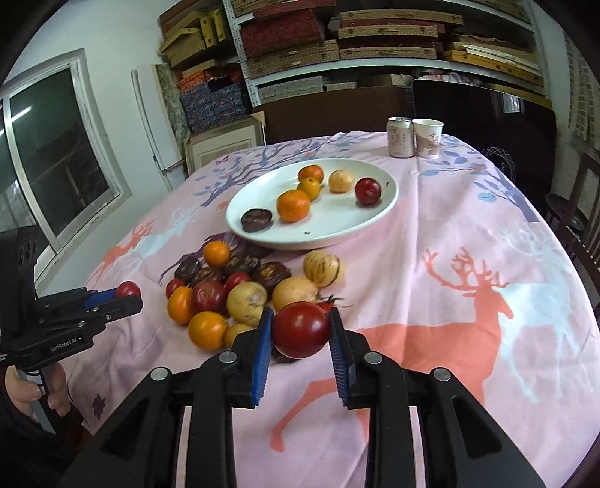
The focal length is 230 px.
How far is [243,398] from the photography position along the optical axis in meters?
0.059

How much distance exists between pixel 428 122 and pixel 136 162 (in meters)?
1.553

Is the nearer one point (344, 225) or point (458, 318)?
point (458, 318)

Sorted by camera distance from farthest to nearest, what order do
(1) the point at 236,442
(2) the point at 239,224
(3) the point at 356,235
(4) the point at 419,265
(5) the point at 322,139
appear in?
(5) the point at 322,139
(2) the point at 239,224
(3) the point at 356,235
(4) the point at 419,265
(1) the point at 236,442

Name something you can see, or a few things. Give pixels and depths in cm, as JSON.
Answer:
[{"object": "dark red fruit", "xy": [300, 330], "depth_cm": 10.7}]

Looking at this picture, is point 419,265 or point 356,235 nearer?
point 419,265

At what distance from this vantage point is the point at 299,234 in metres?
0.297

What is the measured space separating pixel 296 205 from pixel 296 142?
1.596 ft

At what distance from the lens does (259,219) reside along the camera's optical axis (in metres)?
0.305

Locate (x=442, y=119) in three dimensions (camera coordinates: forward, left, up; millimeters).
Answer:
(854, -707, 684)

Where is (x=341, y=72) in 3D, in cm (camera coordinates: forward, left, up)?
(102.7, -23.3, 107.9)

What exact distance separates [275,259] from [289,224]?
0.065m

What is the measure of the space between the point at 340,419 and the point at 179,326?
19.4cm

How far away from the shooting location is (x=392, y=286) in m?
0.208

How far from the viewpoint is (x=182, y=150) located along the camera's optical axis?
1.433 m

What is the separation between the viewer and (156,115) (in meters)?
1.132

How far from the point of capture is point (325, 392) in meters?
0.150

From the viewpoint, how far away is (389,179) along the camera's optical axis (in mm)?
322
